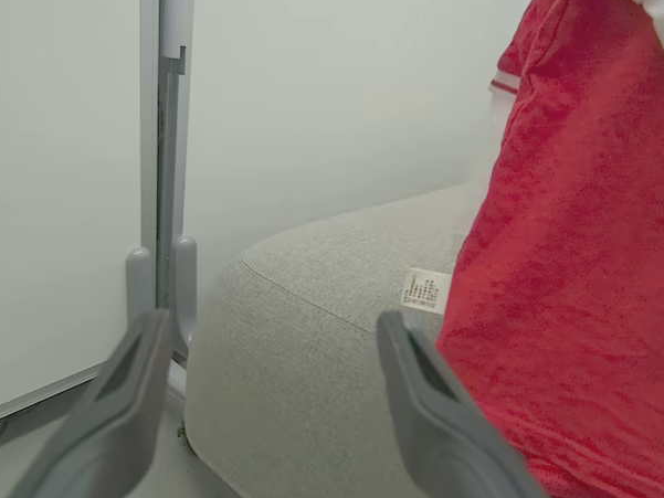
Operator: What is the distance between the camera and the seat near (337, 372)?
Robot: Approximately 408 mm
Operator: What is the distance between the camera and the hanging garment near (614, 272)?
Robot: Approximately 280 mm
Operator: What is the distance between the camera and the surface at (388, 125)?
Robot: Approximately 1078 mm
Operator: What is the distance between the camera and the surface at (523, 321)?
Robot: Approximately 302 mm
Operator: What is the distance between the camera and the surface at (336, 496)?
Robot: Approximately 413 mm
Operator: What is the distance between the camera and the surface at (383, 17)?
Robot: Approximately 950 mm
